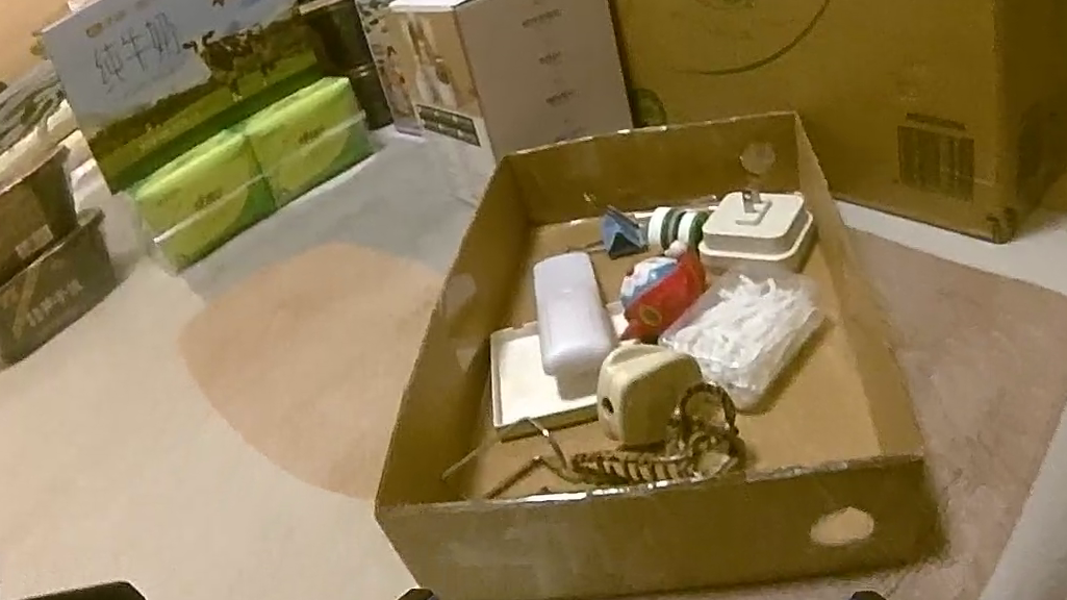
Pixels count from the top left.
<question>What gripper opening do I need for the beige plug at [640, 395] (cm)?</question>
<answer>Approximately 4.1 cm</answer>
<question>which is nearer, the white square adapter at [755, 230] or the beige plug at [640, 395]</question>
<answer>The beige plug</answer>
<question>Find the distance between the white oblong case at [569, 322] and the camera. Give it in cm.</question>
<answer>Approximately 42.1 cm</answer>
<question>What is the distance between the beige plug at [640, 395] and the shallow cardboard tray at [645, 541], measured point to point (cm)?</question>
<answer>Approximately 8.5 cm</answer>
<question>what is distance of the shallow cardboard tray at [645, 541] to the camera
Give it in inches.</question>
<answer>Approximately 11.7 in</answer>
